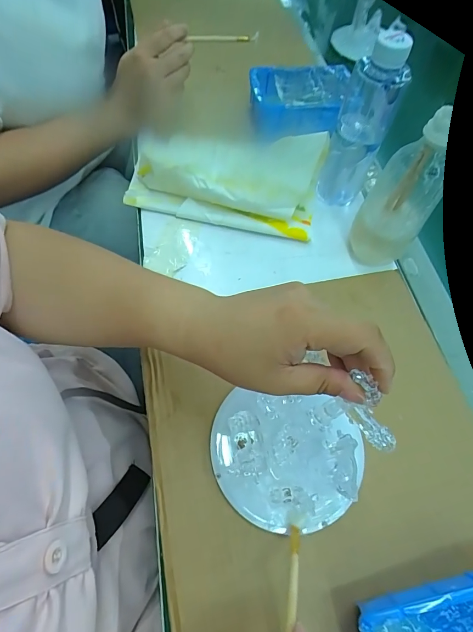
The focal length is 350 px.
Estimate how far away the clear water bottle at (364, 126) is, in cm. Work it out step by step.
Edge pixels: (405, 29), (327, 203)
Real size ~ 21.1 cm
Size in the image = sqrt((405 - 327)**2 + (203 - 29)**2) = 191 px
Depth = focal length * real size / size in the image = 350 * 21.1 / 191 = 38.7 cm
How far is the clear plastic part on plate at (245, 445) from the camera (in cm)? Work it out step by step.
Edge pixels: (246, 410), (248, 477)
Real size ~ 5.6 cm
Size in the image = sqrt((248 - 246)**2 + (477 - 410)**2) = 67 px
Depth = focal length * real size / size in the image = 350 * 5.6 / 67 = 29.3 cm
